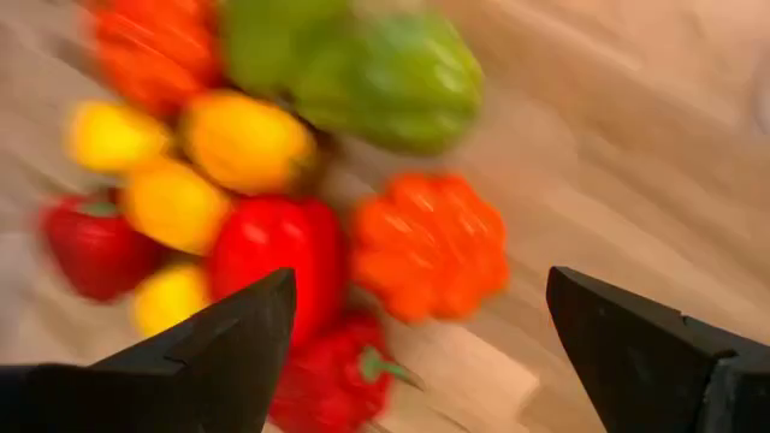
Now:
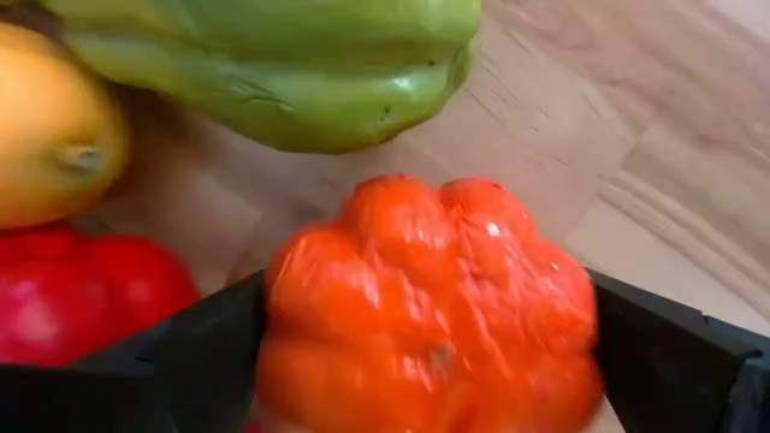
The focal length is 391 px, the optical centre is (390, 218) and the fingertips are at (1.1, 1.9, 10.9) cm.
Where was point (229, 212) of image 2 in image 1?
[358, 189]
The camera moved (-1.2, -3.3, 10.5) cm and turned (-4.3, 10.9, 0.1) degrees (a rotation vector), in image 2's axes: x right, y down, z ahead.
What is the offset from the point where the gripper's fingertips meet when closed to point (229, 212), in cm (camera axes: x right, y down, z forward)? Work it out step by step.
In image 1: (358, 189)
Lens distortion: small
With the camera's turn undone = (358, 189) rotated by (4.3, -10.9, -0.1) degrees = (280, 158)
Shift in y = 158 - 212 = -54 px
Pixels from centre = 158 - 218 = -60 px
Depth = (focal length · move down - pixels from centre · move ahead) / shift = (391 · (-3.3) - (-60) · 10.5) / (-54) = (-1290.3 - (-630)) / (-54) = -660.3 / (-54) = 12.2 cm
Right of the camera = (x - centre x) · depth / focal length = (229 - 390) · 12.2 / 391 = -5.0 cm
Down from the camera = (y - centre y) · depth / focal length = (212 - 218) · 12.2 / 391 = -0.2 cm
From the fingertips = (right, down, depth) - fingertips = (-5.0, -0.2, 12.2) - (1.1, 1.9, 10.9) = (-6.1, -2.1, 1.3) cm
If I closed now, would that point be between the fingertips? no
